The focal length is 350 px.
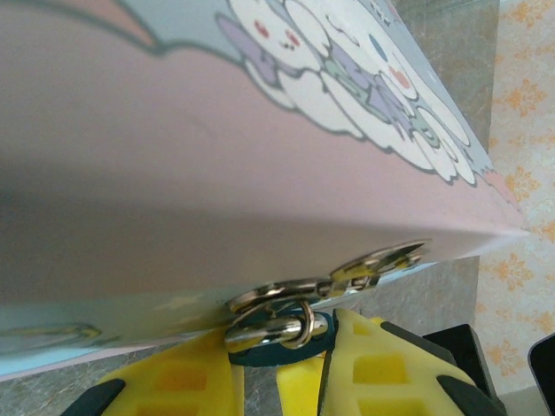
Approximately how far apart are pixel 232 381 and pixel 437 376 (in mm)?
39

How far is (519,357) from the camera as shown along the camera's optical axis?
55.3 cm

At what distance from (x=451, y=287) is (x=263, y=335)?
0.455 meters

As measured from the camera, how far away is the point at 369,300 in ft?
0.982

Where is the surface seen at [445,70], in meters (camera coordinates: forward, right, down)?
(0.393, 0.190, -0.156)

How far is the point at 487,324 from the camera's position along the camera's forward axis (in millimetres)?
585

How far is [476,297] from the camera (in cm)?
54.3

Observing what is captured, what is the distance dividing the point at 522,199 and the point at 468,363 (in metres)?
0.521

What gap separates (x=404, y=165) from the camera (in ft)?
0.212

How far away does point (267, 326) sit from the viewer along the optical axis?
2.84 inches

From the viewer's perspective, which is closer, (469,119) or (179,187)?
(179,187)

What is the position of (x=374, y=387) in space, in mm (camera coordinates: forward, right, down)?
(61, 17, 32)

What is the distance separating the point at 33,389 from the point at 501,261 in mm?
645

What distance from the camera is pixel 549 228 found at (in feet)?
1.756

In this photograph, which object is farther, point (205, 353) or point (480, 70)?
point (480, 70)

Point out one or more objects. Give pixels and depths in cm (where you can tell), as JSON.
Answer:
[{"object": "shackle", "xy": [272, 329], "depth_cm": 7.2}, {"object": "teal padlock", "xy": [255, 356], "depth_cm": 7.7}, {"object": "pale blue cartoon-printed tin", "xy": [217, 146], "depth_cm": 3.7}, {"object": "metal hasp", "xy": [377, 264]}]

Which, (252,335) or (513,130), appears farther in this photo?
(513,130)

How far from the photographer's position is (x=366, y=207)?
49 mm
